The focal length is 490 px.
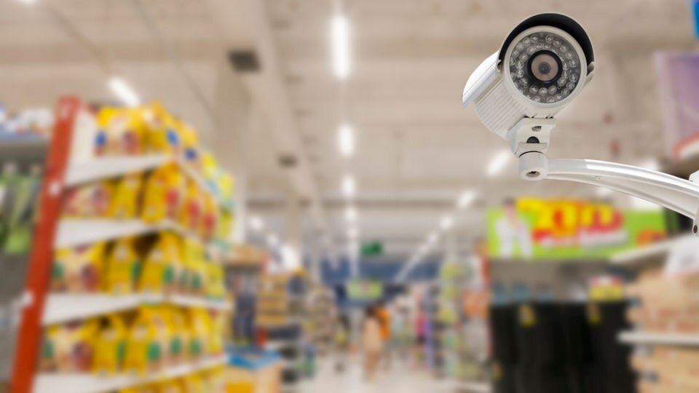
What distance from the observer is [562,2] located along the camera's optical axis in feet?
19.4

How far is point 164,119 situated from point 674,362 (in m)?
2.42

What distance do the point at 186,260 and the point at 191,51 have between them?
5.96 meters

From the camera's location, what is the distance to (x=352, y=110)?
30.4 feet

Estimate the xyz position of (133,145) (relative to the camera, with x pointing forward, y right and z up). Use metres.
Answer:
(2.20, -0.97, 0.23)

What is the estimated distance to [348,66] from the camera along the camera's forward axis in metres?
7.33

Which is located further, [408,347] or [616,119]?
[408,347]

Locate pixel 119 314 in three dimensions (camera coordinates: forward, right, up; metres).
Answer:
(2.12, -0.99, -0.51)

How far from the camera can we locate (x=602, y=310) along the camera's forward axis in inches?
141

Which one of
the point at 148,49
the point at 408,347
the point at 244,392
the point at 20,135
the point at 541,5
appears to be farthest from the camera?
the point at 408,347

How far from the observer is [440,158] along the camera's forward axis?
38.3ft

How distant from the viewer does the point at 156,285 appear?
2.18 metres

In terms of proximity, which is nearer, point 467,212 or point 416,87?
point 416,87

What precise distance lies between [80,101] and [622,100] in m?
8.08

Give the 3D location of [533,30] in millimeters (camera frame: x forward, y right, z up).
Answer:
(548, 205, 185)

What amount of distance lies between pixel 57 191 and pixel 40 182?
0.44 ft

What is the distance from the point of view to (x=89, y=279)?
203cm

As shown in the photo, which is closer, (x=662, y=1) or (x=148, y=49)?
(x=662, y=1)

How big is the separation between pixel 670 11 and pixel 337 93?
5027 mm

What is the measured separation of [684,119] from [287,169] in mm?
10280

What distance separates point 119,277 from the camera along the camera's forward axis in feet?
6.81

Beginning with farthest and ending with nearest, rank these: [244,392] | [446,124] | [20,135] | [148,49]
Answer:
[446,124], [148,49], [244,392], [20,135]

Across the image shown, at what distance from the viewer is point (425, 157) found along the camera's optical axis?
11.7 m
